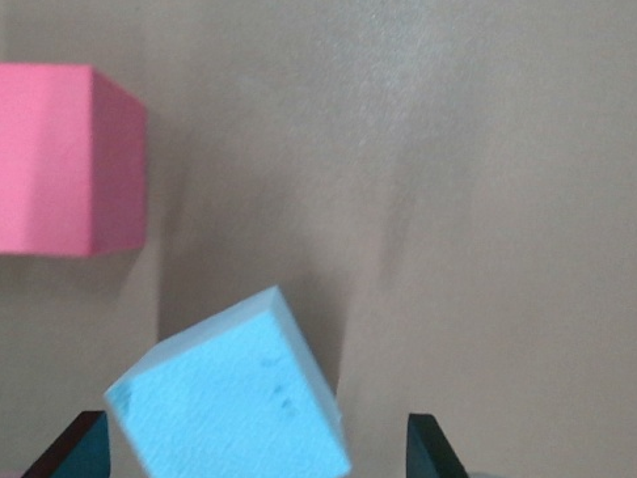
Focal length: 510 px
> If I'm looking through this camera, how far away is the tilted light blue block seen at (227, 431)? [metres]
Maybe 0.155 metres.
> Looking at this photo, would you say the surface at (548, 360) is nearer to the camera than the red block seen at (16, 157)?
no
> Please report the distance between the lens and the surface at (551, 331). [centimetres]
It's about 22.6 centimetres away.
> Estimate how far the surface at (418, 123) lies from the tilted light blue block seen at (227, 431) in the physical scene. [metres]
About 0.144 metres apart.
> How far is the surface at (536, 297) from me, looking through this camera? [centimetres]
Around 22.5 centimetres.
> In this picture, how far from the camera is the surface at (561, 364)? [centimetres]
The depth is 22.8 centimetres.
